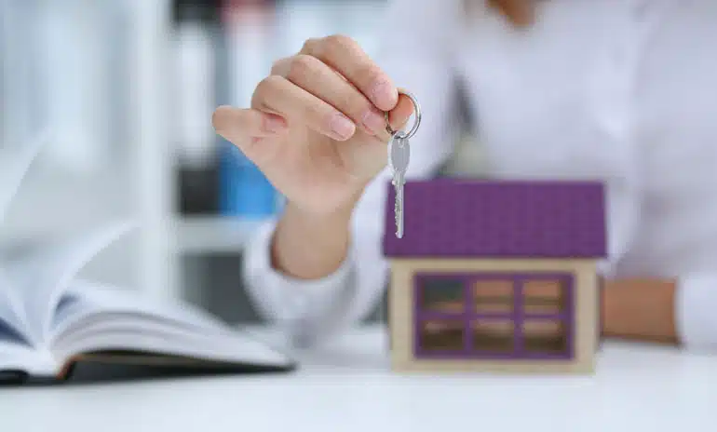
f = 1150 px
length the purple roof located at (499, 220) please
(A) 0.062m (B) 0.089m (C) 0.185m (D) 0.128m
D
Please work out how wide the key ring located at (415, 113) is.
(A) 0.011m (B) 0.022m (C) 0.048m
B
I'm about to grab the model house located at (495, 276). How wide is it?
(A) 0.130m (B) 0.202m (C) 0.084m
A
